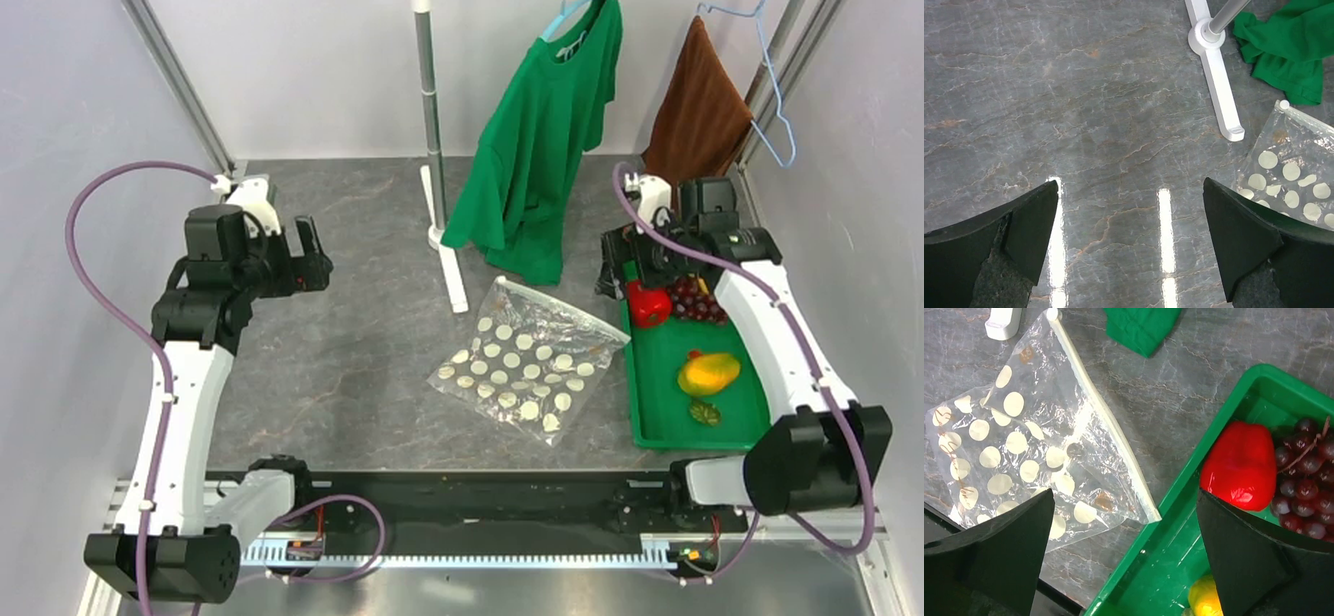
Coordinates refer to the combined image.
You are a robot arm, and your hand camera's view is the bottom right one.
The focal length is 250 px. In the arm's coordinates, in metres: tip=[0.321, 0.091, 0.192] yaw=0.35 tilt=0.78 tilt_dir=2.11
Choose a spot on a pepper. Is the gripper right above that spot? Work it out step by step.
Pepper: pixel (1239, 465)
Where the gripper would land: (1151, 464)
Error right in the picture ≈ 0.090 m
Error up in the picture ≈ 0.008 m
Picture right, in the arm's axes = (cos(yaw), sin(yaw)) = (cos(0.35), sin(0.35)) = (0.939, 0.343)
Picture up, in the arm's axes = (-sin(yaw), cos(yaw)) = (-0.343, 0.939)
Move = error right × picture right + error up × picture up = 0.090 × (0.939, 0.343) + 0.008 × (-0.343, 0.939) = (0.082, 0.038) m
Goal = tip + move = (0.321, 0.091) + (0.082, 0.038) = (0.403, 0.129) m
Distance to move = √(0.082² + 0.038²) = 0.090 m
Lined up (within 0.02 m)? 0.090 ≥ 0.02, so no
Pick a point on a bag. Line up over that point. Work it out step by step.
Bag: pixel (1033, 443)
Where the gripper would land: (1151, 464)
Error right in the picture ≈ -0.147 m
Error up in the picture ≈ 0.029 m
Picture right, in the arm's axes = (cos(yaw), sin(yaw)) = (cos(0.35), sin(0.35)) = (0.939, 0.343)
Picture up, in the arm's axes = (-sin(yaw), cos(yaw)) = (-0.343, 0.939)
Move = error right × picture right + error up × picture up = -0.147 × (0.939, 0.343) + 0.029 × (-0.343, 0.939) = (-0.148, -0.023) m
Goal = tip + move = (0.321, 0.091) + (-0.148, -0.023) = (0.173, 0.068) m
Distance to move = √((-0.148)² + (-0.023)²) = 0.150 m
Lined up already (within 0.02 m)? 0.150 ≥ 0.02, so no
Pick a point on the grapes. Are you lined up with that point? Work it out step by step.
Grapes: pixel (1305, 482)
Where the gripper would land: (1151, 464)
Error right in the picture ≈ 0.153 m
Error up in the picture ≈ -0.009 m
Picture right, in the arm's axes = (cos(yaw), sin(yaw)) = (cos(0.35), sin(0.35)) = (0.939, 0.343)
Picture up, in the arm's axes = (-sin(yaw), cos(yaw)) = (-0.343, 0.939)
Move = error right × picture right + error up × picture up = 0.153 × (0.939, 0.343) + (-0.009) × (-0.343, 0.939) = (0.147, 0.044) m
Goal = tip + move = (0.321, 0.091) + (0.147, 0.044) = (0.468, 0.135) m
Distance to move = √(0.147² + 0.044²) = 0.153 m
Lined up (within 0.02 m)? 0.153 ≥ 0.02, so no
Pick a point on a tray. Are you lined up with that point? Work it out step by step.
Tray: pixel (1180, 565)
Where the gripper would land: (1151, 464)
Error right in the picture ≈ 0.039 m
Error up in the picture ≈ -0.136 m
Picture right, in the arm's axes = (cos(yaw), sin(yaw)) = (cos(0.35), sin(0.35)) = (0.939, 0.343)
Picture up, in the arm's axes = (-sin(yaw), cos(yaw)) = (-0.343, 0.939)
Move = error right × picture right + error up × picture up = 0.039 × (0.939, 0.343) + (-0.136) × (-0.343, 0.939) = (0.083, -0.114) m
Goal = tip + move = (0.321, 0.091) + (0.083, -0.114) = (0.404, -0.023) m
Distance to move = √(0.083² + (-0.114)²) = 0.141 m
Lined up (within 0.02 m)? 0.141 ≥ 0.02, so no
